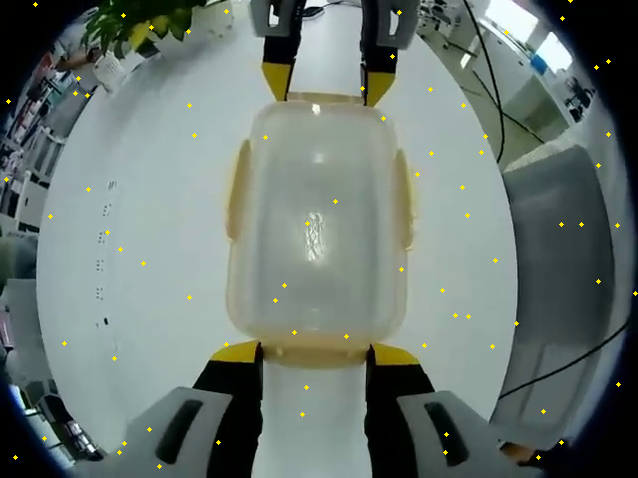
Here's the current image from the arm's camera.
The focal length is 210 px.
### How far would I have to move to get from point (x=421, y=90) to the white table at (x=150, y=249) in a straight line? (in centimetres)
43.5

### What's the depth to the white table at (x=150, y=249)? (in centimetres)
19.0

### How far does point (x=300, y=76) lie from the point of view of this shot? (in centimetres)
22.7

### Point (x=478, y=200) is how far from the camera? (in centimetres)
20.0

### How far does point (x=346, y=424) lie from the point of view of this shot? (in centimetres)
16.2

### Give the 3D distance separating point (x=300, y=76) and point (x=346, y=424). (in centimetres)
44.1

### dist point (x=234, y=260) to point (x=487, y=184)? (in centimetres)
32.4

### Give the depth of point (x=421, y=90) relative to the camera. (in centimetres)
22.8

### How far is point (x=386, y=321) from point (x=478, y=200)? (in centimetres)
18.9

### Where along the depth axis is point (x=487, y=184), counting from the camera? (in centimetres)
20.4

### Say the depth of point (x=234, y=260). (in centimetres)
18.6

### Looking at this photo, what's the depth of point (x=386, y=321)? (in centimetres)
18.1

